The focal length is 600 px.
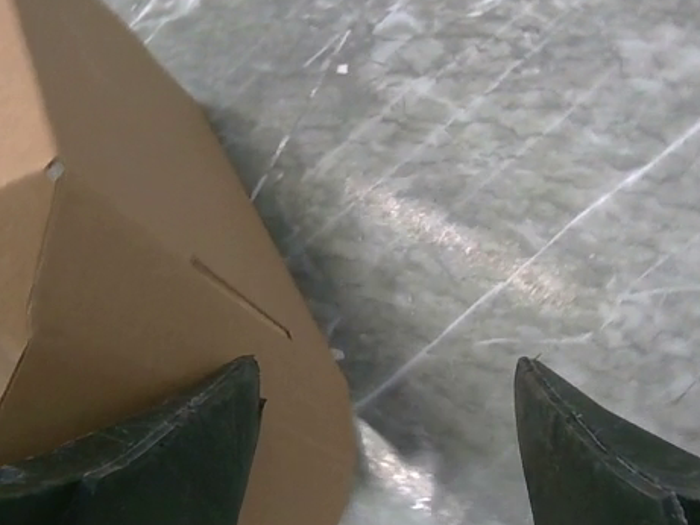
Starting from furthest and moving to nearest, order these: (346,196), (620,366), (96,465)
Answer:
(346,196) > (620,366) > (96,465)

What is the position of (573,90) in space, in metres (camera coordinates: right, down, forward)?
(0.094, -0.073, 0.249)

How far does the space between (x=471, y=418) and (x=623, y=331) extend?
6.8 centimetres

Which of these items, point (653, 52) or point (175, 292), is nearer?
point (175, 292)

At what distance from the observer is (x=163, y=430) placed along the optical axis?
0.10 meters

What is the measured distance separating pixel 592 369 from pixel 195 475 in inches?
6.43

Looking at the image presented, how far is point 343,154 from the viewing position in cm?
29.2

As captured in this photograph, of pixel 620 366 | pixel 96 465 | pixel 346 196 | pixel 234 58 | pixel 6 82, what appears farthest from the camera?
pixel 234 58

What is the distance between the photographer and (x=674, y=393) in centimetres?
20.2

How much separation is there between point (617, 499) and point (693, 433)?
156 mm

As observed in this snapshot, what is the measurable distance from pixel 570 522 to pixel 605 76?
0.21 metres

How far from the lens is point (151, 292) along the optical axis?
13.7 cm

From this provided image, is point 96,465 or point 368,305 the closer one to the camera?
point 96,465

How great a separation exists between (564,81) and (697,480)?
216 millimetres

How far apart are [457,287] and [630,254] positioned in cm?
7.0

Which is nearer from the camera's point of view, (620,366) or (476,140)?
(620,366)

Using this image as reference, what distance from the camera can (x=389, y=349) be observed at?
0.839 ft

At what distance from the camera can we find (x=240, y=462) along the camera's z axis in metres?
0.13

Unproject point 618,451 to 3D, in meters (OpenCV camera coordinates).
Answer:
(0.039, 0.027, 0.082)

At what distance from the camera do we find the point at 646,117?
0.23m

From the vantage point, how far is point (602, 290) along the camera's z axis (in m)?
0.22

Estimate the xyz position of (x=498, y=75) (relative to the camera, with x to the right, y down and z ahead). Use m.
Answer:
(0.067, -0.084, 0.266)

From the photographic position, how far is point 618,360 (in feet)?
0.70
